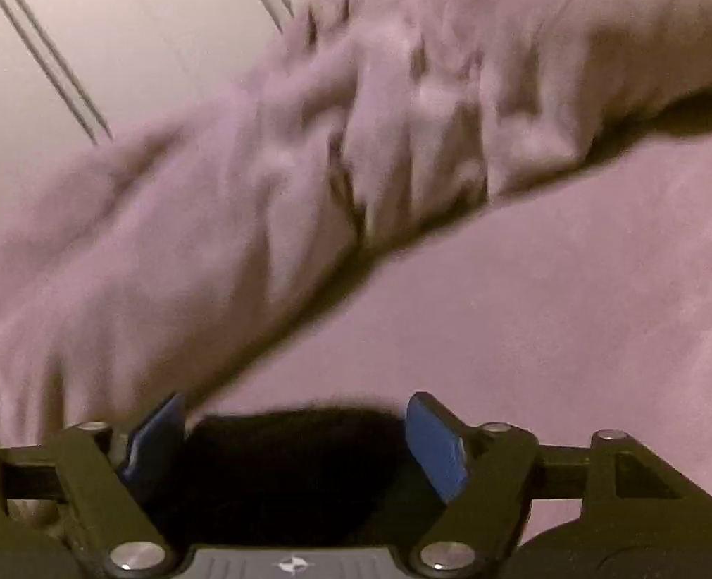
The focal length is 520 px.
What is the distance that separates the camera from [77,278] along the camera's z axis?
38.0 cm

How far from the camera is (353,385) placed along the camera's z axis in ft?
1.08

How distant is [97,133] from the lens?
1.69 m

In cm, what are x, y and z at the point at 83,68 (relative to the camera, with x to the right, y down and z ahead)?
(-94.5, -78.7, 157.0)

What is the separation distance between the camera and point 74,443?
0.08 meters

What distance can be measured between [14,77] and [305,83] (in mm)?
1729

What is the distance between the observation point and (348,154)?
0.39 m

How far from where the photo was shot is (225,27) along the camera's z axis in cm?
163.0

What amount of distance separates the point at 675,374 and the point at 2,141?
2.10 m

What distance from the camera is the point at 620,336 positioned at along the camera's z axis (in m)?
0.25

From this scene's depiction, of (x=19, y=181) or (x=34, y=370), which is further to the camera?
(x=19, y=181)

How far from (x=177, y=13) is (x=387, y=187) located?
62.91 inches

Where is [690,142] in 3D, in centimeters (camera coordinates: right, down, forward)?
(24.5, -10.2, 31.6)

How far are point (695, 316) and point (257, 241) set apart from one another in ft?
0.94

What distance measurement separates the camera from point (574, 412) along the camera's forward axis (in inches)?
9.18

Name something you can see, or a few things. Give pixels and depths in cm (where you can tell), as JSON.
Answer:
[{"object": "black garment", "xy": [286, 472]}, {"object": "bedsheet", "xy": [639, 295], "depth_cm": 25.7}]

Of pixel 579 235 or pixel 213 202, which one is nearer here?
pixel 579 235

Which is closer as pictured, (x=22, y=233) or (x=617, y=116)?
(x=617, y=116)
